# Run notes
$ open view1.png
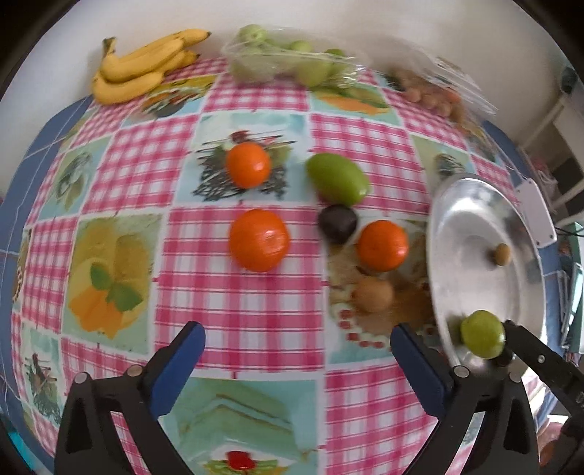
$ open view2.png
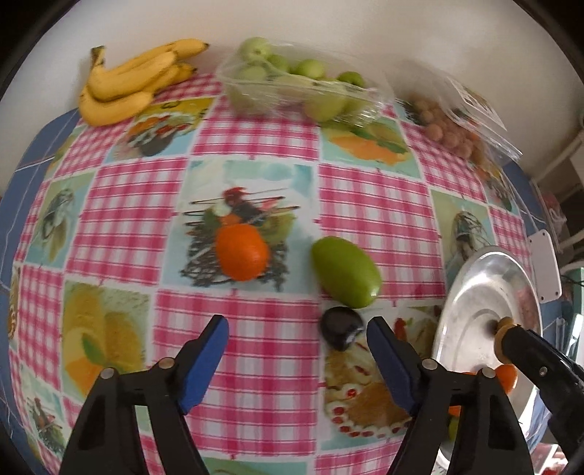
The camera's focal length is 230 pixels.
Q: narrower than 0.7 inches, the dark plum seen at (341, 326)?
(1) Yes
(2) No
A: (2) No
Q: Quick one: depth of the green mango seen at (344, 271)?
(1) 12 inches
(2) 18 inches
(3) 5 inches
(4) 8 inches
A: (3) 5 inches
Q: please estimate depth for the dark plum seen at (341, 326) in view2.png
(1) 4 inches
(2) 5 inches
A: (2) 5 inches
